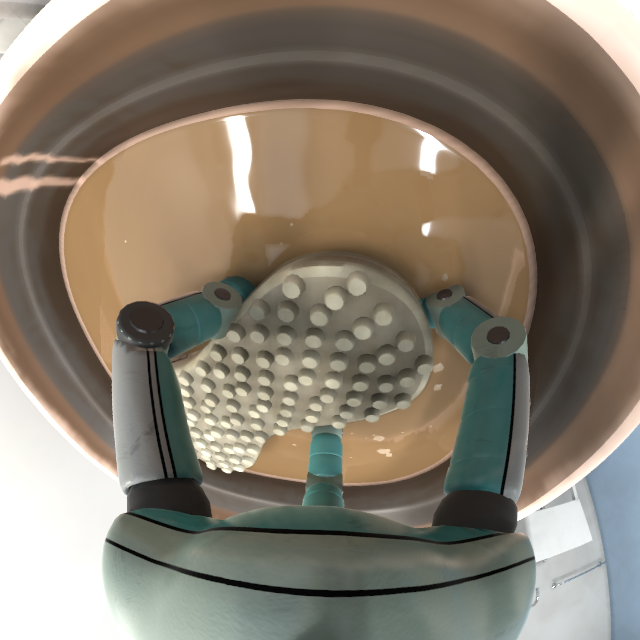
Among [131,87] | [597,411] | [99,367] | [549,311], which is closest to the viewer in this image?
[131,87]

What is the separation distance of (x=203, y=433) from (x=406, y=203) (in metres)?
0.172

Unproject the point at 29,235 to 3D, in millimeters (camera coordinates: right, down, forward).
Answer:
(-157, -46, 87)

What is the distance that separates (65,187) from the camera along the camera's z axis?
0.281ft

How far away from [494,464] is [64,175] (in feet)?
0.599

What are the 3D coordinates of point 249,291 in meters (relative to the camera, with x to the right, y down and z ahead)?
(-0.029, -0.012, 0.111)

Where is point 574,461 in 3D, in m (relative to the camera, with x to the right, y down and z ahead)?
(0.109, 0.061, 0.073)

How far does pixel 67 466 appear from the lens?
0.188m

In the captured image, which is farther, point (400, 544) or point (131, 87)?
point (131, 87)

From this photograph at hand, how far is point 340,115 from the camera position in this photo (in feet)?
0.236

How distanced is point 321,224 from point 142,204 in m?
0.079

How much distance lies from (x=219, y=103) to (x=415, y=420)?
0.181 metres

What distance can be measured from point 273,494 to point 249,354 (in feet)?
0.621

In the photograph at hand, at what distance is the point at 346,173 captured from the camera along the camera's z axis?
8.4 centimetres

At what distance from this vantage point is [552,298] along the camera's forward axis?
84mm

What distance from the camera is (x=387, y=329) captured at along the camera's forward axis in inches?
3.64

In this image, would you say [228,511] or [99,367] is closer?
[99,367]

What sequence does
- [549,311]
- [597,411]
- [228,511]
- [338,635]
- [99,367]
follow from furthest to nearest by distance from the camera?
[228,511] → [99,367] → [549,311] → [597,411] → [338,635]

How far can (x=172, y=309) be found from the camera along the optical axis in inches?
3.09

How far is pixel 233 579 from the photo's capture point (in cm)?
1.8

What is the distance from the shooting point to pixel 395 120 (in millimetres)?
70

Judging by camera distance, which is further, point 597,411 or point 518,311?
point 518,311

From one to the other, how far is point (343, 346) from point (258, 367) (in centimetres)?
3.9
